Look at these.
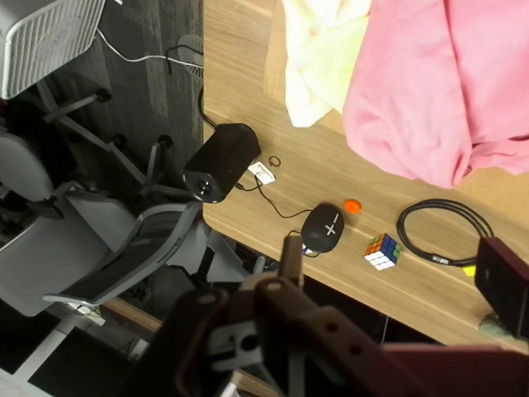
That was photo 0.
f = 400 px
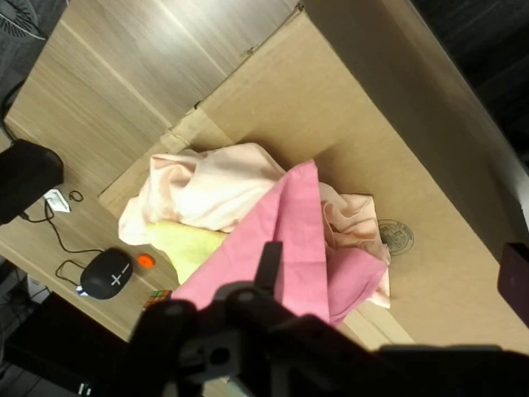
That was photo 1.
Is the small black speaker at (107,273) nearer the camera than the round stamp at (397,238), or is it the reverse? The round stamp.
